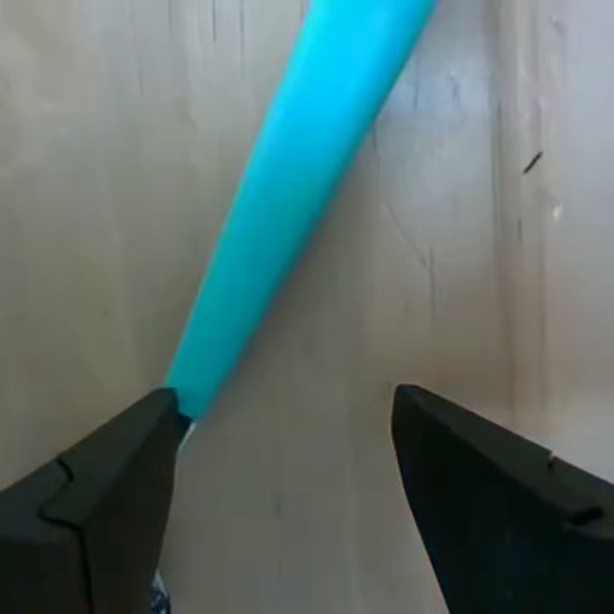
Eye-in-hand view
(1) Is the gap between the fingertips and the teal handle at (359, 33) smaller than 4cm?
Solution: No.
